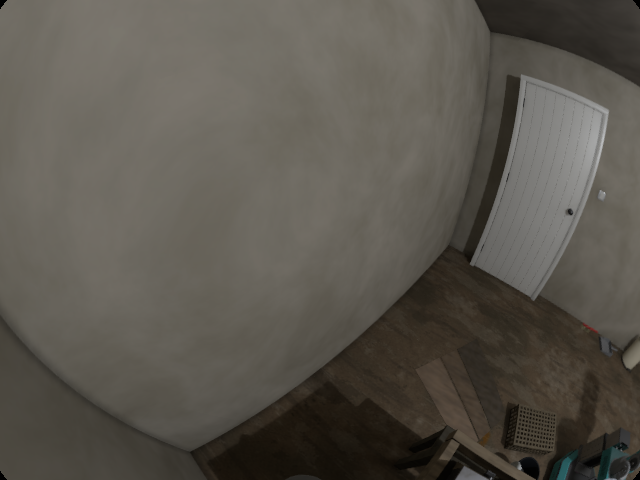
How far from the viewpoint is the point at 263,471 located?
77.2cm

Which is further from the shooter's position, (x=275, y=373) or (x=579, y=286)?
(x=579, y=286)

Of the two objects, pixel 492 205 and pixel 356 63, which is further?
pixel 492 205

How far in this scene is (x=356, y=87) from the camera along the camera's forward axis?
585 mm

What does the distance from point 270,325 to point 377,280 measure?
727 millimetres

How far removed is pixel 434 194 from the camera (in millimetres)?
1427

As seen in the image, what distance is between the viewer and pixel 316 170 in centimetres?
63.1

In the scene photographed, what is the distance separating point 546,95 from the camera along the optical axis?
1.085 metres

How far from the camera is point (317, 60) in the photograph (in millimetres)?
462

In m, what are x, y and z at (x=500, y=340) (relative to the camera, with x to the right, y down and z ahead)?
(1.478, 0.823, 1.432)

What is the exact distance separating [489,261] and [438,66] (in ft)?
6.810

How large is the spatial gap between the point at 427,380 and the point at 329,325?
81.4 cm

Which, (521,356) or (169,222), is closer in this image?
(169,222)

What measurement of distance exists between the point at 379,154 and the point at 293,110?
415 mm

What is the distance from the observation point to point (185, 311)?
20.33 inches

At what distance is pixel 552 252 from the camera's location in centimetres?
151.1

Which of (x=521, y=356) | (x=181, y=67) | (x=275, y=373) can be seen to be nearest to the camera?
(x=181, y=67)

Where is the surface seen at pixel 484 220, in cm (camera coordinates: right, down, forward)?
(179.2, -21.2, 215.9)

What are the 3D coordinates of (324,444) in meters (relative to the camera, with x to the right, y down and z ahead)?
(0.024, 1.083, 0.933)

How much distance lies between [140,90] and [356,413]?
5.163ft

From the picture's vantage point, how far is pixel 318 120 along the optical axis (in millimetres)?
556

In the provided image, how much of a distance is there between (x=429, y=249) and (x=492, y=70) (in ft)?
6.331

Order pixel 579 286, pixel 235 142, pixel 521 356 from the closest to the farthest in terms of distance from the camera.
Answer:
pixel 235 142 < pixel 521 356 < pixel 579 286
